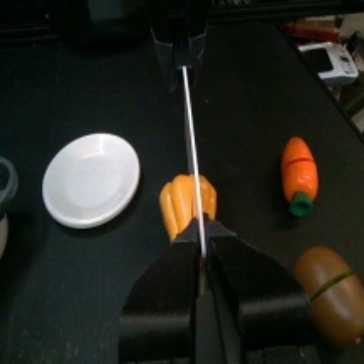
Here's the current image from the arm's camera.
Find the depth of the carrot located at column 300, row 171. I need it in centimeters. 28.2 centimeters
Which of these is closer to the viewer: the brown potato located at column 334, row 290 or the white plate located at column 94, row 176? the brown potato
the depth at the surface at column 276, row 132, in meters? 0.365 meters
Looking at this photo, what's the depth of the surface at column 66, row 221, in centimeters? 27.7 centimeters
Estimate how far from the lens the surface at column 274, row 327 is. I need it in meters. 0.069 meters
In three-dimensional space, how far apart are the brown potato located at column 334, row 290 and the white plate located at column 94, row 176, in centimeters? 26.1 centimeters
